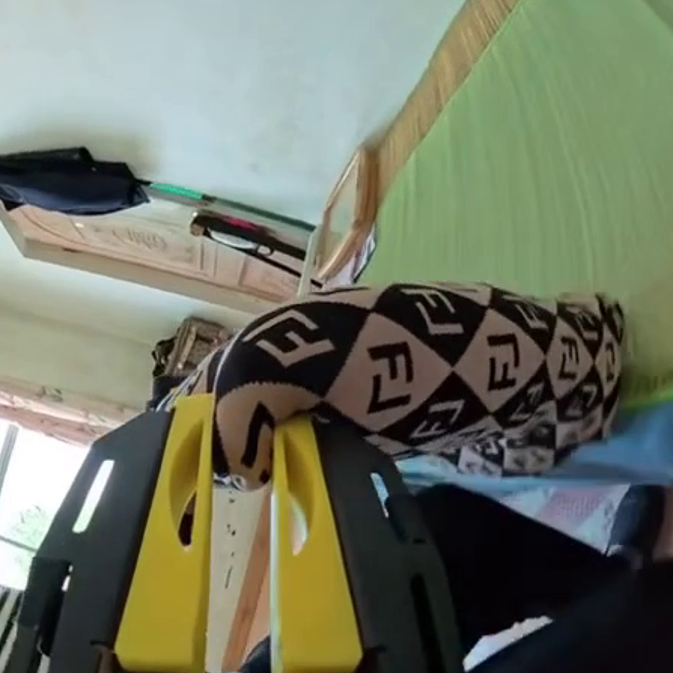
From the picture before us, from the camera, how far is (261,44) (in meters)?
1.249

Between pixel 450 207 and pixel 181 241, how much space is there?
73.77 inches

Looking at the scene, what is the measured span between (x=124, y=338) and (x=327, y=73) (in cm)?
319.6

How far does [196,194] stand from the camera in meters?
1.982

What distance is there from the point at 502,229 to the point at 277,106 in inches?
44.59

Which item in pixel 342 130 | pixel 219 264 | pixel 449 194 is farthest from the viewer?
pixel 219 264

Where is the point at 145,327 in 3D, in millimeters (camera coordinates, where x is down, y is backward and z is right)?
(-120, -3510, -1683)

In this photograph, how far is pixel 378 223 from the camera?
4.605 ft

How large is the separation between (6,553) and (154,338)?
265.7 centimetres

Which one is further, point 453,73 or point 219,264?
point 219,264

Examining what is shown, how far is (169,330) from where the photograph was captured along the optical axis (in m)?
3.488

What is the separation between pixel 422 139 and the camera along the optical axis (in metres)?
1.207

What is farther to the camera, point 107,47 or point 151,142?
point 151,142

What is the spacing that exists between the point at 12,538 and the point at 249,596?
2.440 meters

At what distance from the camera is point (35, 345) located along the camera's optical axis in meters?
3.381

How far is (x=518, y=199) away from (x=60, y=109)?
5.924 feet

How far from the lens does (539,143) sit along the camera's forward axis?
2.161 feet

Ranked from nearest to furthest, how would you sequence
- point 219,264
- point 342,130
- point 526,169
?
point 526,169
point 342,130
point 219,264

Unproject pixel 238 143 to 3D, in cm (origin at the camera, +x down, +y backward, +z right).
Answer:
(-81.6, -167.0, -37.2)

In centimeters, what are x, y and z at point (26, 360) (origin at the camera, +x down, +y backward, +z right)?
(12.8, -331.0, -292.7)

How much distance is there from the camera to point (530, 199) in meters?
0.656

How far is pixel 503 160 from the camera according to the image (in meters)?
0.762
